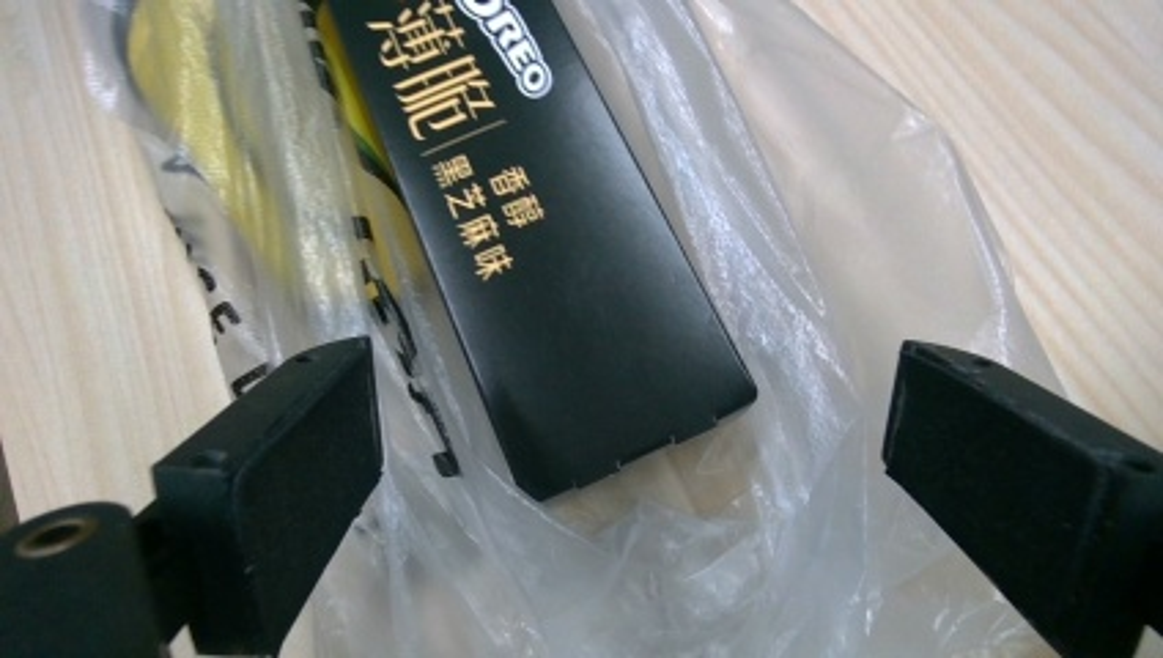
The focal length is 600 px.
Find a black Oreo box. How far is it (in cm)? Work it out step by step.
Pixel: (613, 376)
Edges: (426, 257), (636, 170)
Apparent size = √((636 − 426)² + (257 − 170)²) = 227 px
Real size ≈ 5.3 cm
Depth = focal length × real size ÷ apparent size = 600 × 5.3 ÷ 227 = 14.0 cm
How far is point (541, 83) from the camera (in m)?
0.145
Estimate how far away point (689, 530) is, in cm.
16.5
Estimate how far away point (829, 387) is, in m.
0.172
